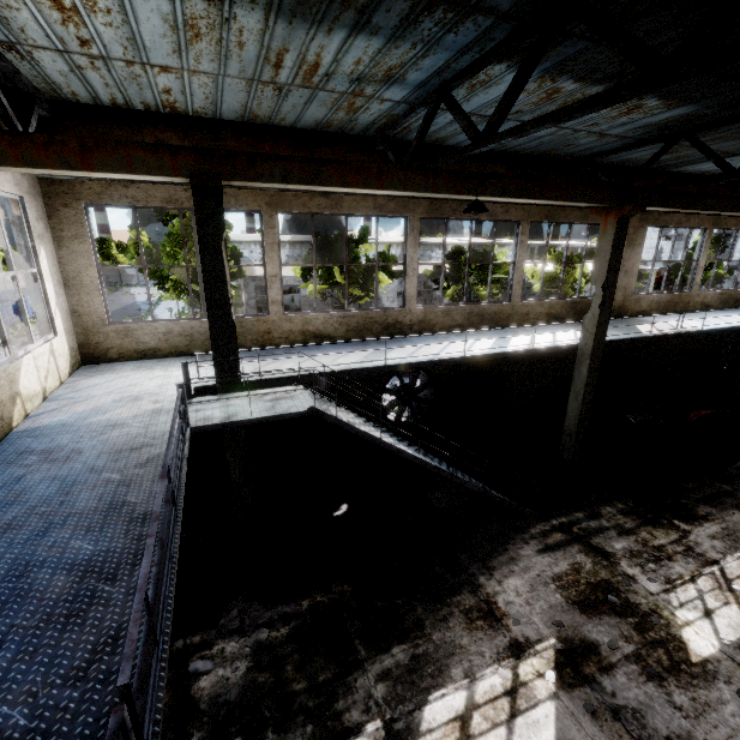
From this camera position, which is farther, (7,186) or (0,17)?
(7,186)

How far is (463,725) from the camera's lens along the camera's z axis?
18.6ft

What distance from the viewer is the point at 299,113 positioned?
27.6ft

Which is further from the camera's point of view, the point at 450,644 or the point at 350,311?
the point at 350,311

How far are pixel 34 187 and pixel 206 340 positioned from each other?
14.5ft

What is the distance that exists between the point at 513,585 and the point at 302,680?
4544mm

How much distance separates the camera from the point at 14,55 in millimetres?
5978

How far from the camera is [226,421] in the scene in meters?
6.19

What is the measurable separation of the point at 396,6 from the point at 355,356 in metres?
6.64

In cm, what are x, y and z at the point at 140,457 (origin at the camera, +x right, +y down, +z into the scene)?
(-307, 117, 511)

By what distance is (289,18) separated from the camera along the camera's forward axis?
5.10 metres

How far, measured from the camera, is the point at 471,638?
694 cm

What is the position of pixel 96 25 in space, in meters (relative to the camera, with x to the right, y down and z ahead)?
(-3.71, -4.66, 5.23)

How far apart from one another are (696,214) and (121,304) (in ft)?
189

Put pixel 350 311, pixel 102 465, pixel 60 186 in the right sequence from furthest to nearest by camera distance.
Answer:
pixel 350 311 → pixel 60 186 → pixel 102 465

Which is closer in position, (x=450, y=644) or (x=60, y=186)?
(x=450, y=644)

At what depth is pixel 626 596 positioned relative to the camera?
7.82m

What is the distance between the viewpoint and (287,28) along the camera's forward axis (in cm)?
531

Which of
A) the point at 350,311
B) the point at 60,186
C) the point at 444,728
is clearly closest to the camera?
the point at 444,728

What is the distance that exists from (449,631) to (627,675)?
9.59 feet

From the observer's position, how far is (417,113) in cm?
805

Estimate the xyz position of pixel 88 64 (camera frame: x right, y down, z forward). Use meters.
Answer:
(-4.58, -4.96, 6.25)

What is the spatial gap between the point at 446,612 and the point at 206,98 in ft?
36.6
